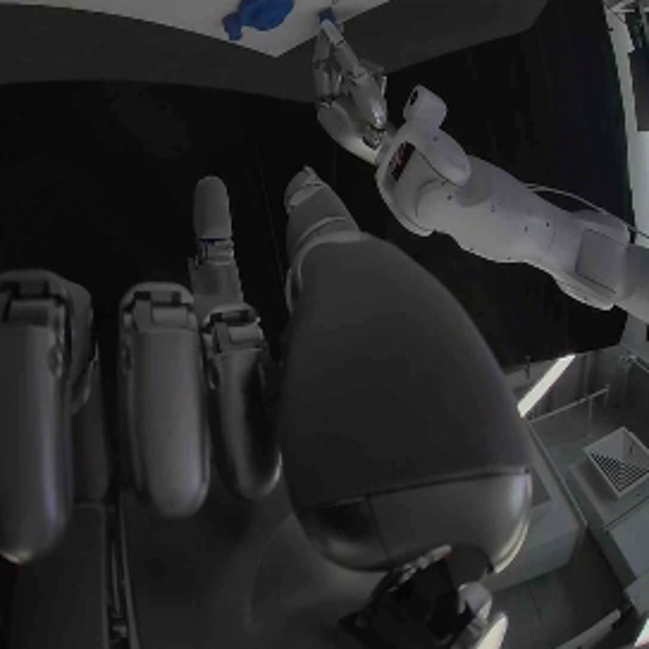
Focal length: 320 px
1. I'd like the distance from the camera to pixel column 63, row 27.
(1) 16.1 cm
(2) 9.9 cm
1
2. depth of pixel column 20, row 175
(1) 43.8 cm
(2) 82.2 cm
1
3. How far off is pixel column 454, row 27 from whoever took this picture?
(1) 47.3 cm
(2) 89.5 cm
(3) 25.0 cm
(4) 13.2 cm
1
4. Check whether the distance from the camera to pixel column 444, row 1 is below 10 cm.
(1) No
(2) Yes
1
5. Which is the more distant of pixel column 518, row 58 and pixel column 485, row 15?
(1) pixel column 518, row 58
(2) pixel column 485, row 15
1
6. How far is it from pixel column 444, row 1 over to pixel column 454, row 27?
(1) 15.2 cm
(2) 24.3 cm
1
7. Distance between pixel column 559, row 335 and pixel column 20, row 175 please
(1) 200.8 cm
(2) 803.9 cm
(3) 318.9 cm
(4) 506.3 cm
1
